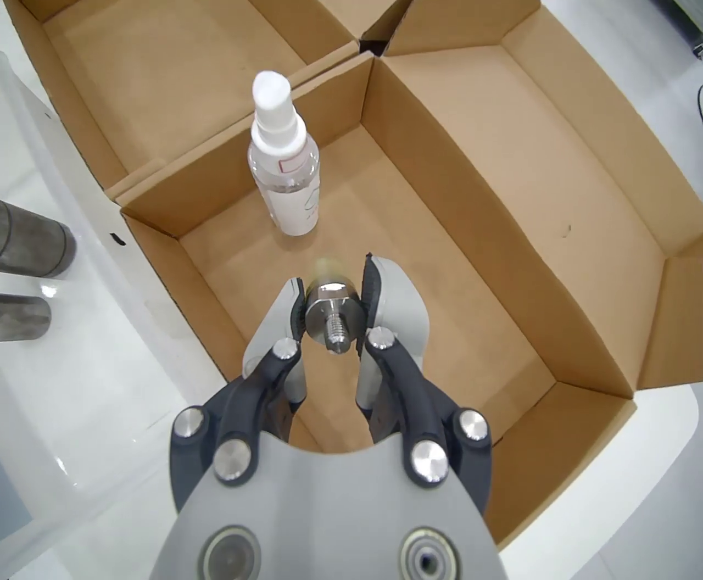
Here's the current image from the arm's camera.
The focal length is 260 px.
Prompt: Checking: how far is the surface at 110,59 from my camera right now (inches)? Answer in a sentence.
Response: From the lens, the surface at 110,59 is about 9.5 inches away.

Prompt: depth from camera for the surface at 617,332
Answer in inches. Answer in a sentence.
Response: The distance from the camera to the surface at 617,332 comes out to 7.0 inches.

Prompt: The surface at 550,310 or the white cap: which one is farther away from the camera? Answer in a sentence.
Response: Of the two, the surface at 550,310 and the white cap, the farther is the surface at 550,310.

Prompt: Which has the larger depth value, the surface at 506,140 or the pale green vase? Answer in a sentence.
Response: I can't find the pale green vase in this picture.

